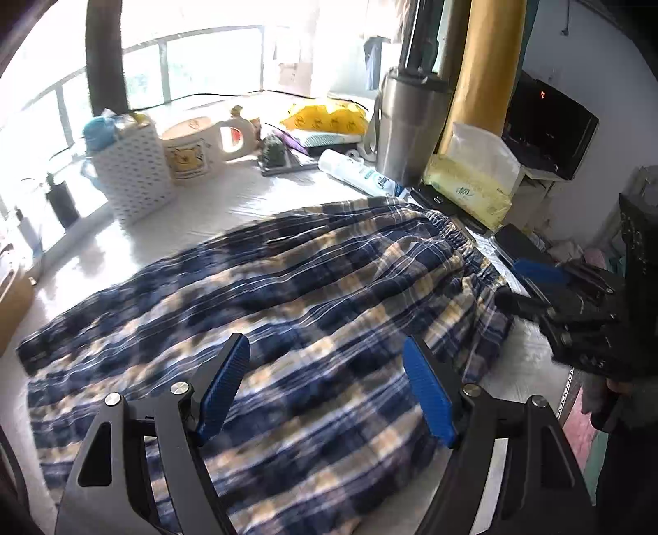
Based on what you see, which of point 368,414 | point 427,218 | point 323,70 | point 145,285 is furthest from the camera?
point 323,70

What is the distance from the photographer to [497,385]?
17.1 cm

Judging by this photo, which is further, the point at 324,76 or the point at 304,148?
the point at 324,76

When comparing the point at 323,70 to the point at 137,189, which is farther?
the point at 323,70

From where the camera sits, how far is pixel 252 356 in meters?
0.155

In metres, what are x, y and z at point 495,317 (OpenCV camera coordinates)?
(0.140, 0.039, 0.174)

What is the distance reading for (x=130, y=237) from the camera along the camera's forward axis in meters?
0.244

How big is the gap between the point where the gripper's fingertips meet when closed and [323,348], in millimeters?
37

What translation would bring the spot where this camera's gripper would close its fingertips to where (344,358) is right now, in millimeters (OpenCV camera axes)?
(11, 22, 27)

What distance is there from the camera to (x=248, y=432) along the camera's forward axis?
125 mm

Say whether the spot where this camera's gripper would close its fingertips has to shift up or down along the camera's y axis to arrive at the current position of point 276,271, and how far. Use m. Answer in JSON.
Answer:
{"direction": "up", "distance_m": 0.034}

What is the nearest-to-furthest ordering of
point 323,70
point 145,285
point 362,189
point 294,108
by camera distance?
point 145,285 → point 362,189 → point 294,108 → point 323,70

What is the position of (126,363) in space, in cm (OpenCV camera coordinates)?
(-15.2, 7.0, 13.5)

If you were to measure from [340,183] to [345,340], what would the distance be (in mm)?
232

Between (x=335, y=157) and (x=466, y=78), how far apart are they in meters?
0.438

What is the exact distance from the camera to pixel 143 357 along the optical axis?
0.142 meters

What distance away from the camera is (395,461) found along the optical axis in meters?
0.118

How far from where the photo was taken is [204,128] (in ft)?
0.888

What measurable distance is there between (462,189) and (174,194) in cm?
38.4

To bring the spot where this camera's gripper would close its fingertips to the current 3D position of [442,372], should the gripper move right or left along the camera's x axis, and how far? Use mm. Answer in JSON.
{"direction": "right", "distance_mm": 42}

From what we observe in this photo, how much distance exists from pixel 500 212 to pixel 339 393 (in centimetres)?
28.7

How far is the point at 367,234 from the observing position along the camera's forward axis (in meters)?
0.221

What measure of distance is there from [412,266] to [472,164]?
0.211 m

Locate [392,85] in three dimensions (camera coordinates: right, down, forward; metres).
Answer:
(0.079, -0.227, 0.241)

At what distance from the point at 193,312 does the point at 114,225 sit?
240 millimetres

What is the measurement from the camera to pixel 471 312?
0.172 meters

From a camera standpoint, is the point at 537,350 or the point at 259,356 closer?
the point at 259,356
